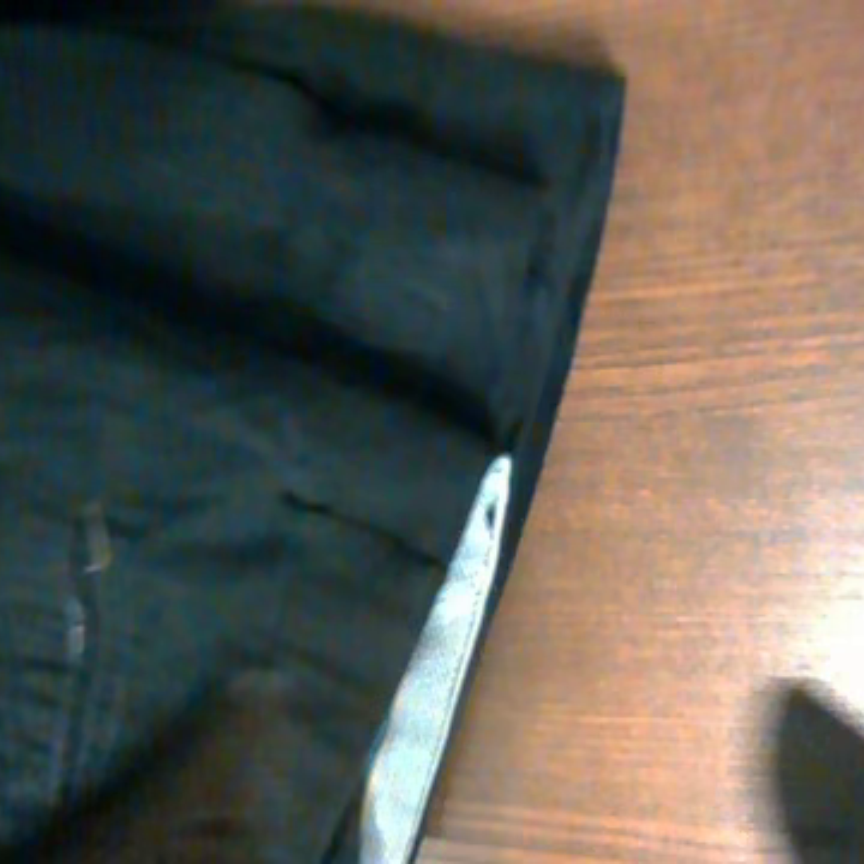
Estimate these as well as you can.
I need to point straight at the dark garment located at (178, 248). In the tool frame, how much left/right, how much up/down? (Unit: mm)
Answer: Left 100mm; up 25mm
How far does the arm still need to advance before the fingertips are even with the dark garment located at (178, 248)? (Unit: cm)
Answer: 15.7cm
